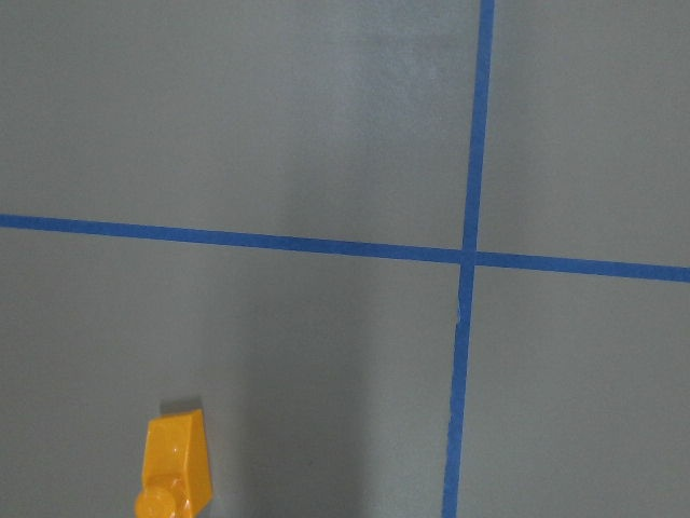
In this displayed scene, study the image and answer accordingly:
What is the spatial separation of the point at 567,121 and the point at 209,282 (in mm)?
280

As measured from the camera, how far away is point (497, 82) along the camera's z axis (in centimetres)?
35.7

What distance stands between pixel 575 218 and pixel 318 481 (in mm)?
256

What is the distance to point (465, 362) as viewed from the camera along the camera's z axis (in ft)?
1.132

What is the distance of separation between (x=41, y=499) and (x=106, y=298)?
15.4cm

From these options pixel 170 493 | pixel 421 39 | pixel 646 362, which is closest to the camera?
pixel 170 493

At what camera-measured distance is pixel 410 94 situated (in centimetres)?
36.2

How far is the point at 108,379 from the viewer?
36.6 centimetres

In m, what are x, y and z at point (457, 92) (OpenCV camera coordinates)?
(0.080, -0.119, 0.359)

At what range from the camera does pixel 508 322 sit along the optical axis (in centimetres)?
34.5

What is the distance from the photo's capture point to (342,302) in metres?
0.355

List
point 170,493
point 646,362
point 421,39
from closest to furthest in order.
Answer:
point 170,493 → point 646,362 → point 421,39

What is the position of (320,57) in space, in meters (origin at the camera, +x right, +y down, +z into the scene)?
(-0.019, -0.148, 0.369)

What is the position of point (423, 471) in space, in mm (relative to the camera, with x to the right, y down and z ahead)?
(53, 147, 342)

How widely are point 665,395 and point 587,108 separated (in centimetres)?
20.3

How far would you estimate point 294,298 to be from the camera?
0.359m

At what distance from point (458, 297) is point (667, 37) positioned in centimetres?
23.5

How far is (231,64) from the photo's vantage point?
37.5cm

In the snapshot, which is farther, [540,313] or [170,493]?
[540,313]

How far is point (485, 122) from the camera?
35.6 cm

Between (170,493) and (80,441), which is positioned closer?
(170,493)

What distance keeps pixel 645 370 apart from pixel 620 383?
0.019m

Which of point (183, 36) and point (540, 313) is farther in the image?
point (183, 36)
